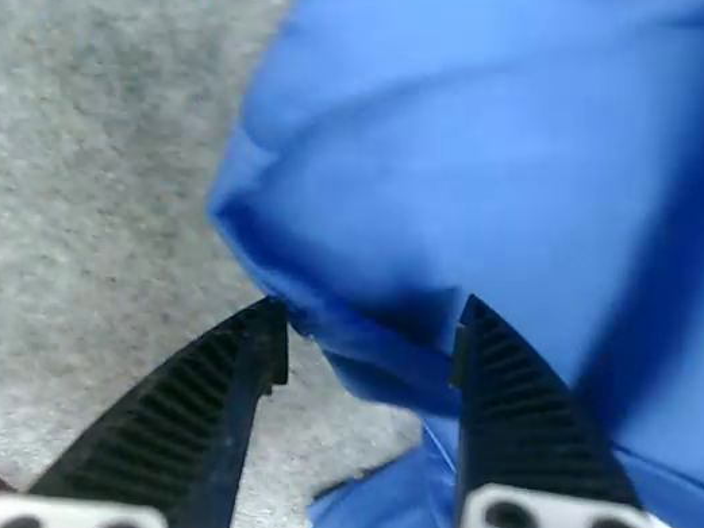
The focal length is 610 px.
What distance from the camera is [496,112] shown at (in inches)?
4.36

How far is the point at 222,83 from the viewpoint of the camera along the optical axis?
0.109 meters

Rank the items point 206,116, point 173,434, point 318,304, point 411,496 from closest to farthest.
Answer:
point 173,434 → point 206,116 → point 318,304 → point 411,496

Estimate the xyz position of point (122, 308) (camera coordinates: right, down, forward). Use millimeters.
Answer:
(-58, 11, 154)

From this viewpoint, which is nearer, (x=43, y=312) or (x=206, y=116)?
(x=206, y=116)

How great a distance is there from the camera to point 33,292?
0.494 feet

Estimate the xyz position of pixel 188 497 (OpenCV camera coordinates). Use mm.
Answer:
(-22, 32, 84)

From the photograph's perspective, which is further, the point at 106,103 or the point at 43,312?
the point at 43,312

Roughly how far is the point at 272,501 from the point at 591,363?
0.130 m

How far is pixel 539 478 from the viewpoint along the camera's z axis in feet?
0.279

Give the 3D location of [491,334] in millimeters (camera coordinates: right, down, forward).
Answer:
(26, 13, 118)

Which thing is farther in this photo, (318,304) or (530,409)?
(318,304)

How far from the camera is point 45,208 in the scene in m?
0.131

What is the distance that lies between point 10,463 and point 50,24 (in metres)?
0.177

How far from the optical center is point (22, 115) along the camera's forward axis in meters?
0.114

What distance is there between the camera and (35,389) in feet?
0.595

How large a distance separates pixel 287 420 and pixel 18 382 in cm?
8.0

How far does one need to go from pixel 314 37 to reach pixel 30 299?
10.2 centimetres

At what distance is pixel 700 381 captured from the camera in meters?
0.145

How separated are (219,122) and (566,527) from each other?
0.087 meters

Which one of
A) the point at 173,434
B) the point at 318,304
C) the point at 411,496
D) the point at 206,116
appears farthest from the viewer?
the point at 411,496

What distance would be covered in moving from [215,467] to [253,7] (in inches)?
2.89

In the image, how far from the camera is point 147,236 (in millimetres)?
136
